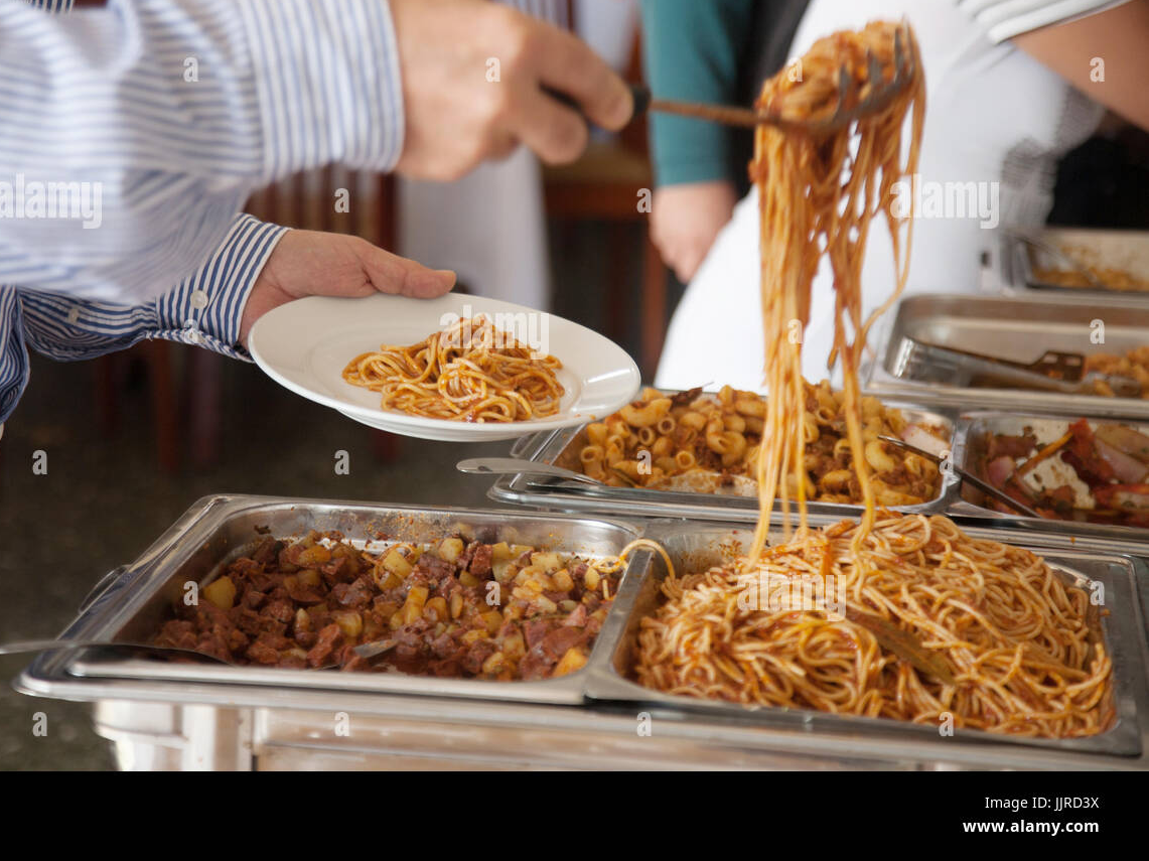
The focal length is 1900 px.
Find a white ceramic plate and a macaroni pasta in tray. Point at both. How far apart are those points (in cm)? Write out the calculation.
White ceramic plate: at (406, 321), depth ≈ 119.2 cm
Macaroni pasta in tray: at (735, 438), depth ≈ 127.3 cm
Difference in the image plane ≈ 23.0 cm
Depth difference = 127.3 − 119.2 = 8.1 cm
Straight-line distance = √(difference in the image plane² + depth difference²) = √(23.0² + 8.1²) = 24.4 cm
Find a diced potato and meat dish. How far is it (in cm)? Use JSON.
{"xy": [402, 609], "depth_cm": 107.1}
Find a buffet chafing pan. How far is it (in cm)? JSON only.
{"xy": [358, 527], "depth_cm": 114.6}
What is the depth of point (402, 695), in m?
0.937
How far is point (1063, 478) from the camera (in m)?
1.312
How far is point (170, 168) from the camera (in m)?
0.805
